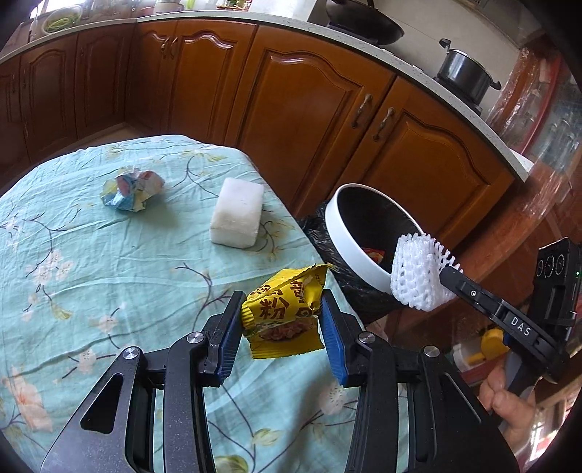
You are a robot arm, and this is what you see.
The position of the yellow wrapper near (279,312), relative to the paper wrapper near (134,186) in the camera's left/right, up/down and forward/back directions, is 15.5 centimeters to the right, 9.0 centimeters down and 9.9 centimeters back.
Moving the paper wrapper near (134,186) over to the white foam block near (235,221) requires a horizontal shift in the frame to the right.
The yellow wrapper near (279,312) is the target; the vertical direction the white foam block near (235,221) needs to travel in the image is down.
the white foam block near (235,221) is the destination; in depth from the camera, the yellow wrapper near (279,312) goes farther
